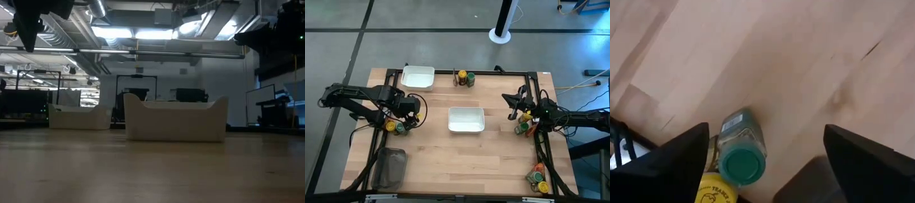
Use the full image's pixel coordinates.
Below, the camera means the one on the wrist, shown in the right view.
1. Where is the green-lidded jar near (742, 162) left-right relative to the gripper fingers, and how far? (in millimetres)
left by 11 millimeters
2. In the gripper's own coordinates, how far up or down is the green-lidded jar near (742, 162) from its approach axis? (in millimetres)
down by 65 millimeters
